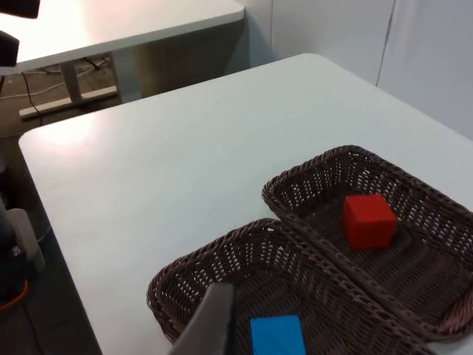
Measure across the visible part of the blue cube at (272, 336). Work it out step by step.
Actual size ≈ 4.9 cm
Endpoints: (250, 338), (301, 334)
Size in the image = √((301 − 250)² + (338 − 334)²) = 51 px
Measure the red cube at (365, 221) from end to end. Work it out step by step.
Actual size ≈ 7.0 cm
Endpoints: (342, 223), (396, 220)
Size in the image = √((396 − 342)² + (223 − 220)²) = 54 px
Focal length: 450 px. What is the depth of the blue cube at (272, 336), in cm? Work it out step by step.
Distance from the camera = focal length × actual size ÷ size in the image = 450 × 4.9 ÷ 51 = 43.2 cm
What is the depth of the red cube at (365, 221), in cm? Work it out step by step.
Distance from the camera = focal length × actual size ÷ size in the image = 450 × 7.0 ÷ 54 = 58.3 cm
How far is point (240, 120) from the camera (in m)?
0.850
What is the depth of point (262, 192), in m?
0.587
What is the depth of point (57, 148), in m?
0.779
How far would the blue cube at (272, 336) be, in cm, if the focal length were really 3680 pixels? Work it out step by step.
Distance from the camera = focal length × actual size ÷ size in the image = 3680 × 4.9 ÷ 51 = 353.6 cm
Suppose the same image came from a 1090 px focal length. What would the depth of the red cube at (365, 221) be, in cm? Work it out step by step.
Distance from the camera = focal length × actual size ÷ size in the image = 1090 × 7.0 ÷ 54 = 141.3 cm
